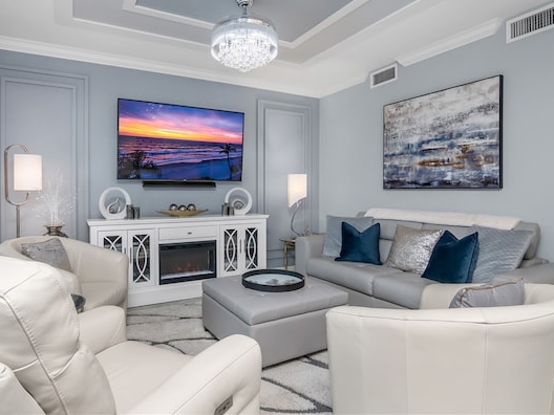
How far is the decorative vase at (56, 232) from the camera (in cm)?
313.3
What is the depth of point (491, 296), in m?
1.31
